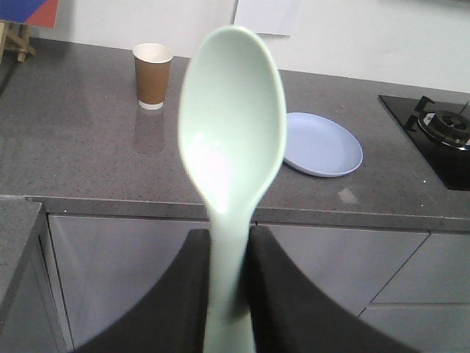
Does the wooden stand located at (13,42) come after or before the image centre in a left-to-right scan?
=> before
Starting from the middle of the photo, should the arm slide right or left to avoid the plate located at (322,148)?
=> left
